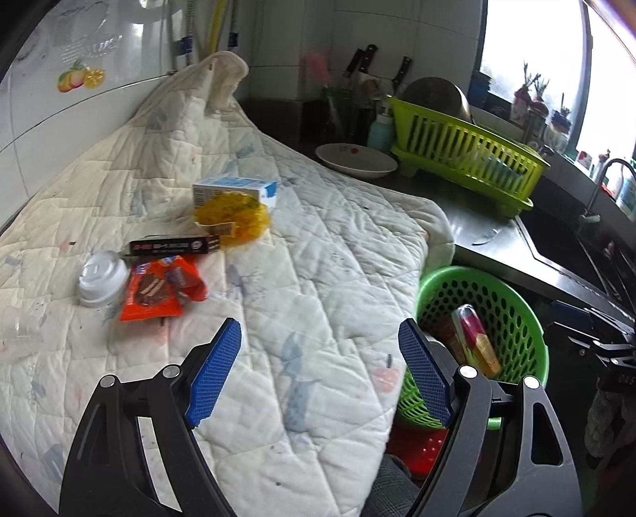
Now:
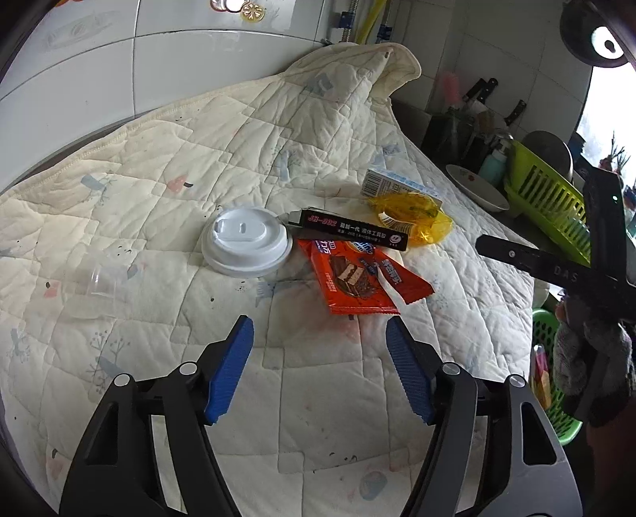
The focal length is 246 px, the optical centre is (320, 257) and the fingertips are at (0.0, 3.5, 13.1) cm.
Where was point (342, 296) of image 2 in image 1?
[135, 307]
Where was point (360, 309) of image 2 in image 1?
[144, 315]
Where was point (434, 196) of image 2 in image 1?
[256, 187]
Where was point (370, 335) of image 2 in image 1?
[174, 337]
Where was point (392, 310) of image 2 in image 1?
[172, 312]
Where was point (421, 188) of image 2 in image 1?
[246, 184]
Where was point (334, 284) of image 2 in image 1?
[133, 299]
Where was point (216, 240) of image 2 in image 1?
[80, 283]
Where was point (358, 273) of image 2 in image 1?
[159, 285]
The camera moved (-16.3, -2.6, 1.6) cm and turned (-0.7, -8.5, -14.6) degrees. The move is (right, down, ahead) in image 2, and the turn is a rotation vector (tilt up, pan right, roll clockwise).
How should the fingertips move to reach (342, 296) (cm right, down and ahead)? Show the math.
Same point in image 1: (135, 307)
Lens distortion: too large to triangulate
Estimated depth ≈ 18.1 cm
Right of the camera = (x - centre x) * depth / focal length = (342 - 320) * 18.1 / 246 = 1.6 cm
Down from the camera = (y - centre y) * depth / focal length = (296 - 257) * 18.1 / 246 = 2.9 cm
Offset = (right, down, depth) - fingertips = (1.6, 2.9, 18.1) - (0.0, 3.5, 13.1) = (1.6, -0.6, 5.0) cm
If I closed now, would that point be between the fingertips? no
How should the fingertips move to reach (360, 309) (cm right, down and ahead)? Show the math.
Same point in image 1: (144, 315)
Lens distortion: too large to triangulate
Estimated depth ≈ 17.4 cm
Right of the camera = (x - centre x) * depth / focal length = (360 - 320) * 17.4 / 246 = 2.8 cm
Down from the camera = (y - centre y) * depth / focal length = (309 - 257) * 17.4 / 246 = 3.7 cm
Offset = (right, down, depth) - fingertips = (2.8, 3.7, 17.4) - (0.0, 3.5, 13.1) = (2.8, 0.2, 4.3) cm
If I closed now, would that point be between the fingertips? no
